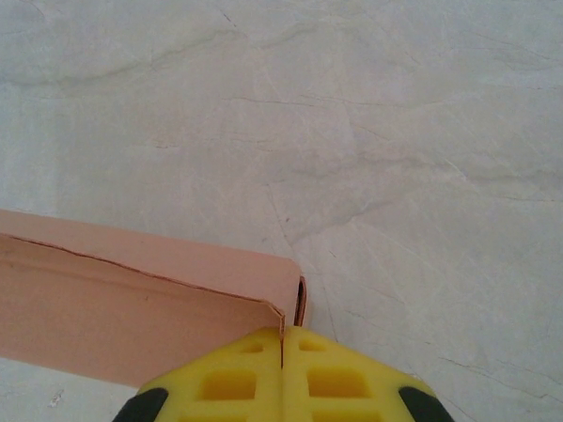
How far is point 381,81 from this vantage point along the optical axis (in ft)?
0.813

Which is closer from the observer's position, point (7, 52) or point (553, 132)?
point (553, 132)

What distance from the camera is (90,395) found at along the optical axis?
0.690 feet

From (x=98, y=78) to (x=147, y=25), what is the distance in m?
0.057

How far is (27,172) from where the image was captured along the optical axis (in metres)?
0.262

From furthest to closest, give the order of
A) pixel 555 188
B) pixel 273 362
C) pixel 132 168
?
pixel 132 168, pixel 555 188, pixel 273 362

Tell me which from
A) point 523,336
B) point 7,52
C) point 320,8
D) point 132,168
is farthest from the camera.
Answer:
point 7,52

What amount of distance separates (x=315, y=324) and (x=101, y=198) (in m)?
0.164

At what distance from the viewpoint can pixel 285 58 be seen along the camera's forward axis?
0.863 feet

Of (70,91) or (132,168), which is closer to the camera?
(132,168)

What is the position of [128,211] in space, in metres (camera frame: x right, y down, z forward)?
(-0.102, 0.000, 0.243)

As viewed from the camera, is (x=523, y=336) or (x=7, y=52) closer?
(x=523, y=336)

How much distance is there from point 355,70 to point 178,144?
0.433 feet

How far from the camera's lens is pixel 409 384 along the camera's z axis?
65mm

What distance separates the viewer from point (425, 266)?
0.209 metres

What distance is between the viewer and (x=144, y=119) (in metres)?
0.262

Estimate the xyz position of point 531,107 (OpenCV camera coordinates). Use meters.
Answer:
(0.155, -0.064, 0.230)

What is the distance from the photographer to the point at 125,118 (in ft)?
0.869

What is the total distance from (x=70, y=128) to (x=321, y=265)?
20.9 cm

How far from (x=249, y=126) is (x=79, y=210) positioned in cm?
12.9

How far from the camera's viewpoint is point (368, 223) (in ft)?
0.724

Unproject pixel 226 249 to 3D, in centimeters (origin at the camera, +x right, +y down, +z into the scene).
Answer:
(-3.3, 2.4, 22.6)

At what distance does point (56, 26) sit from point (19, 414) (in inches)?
11.37
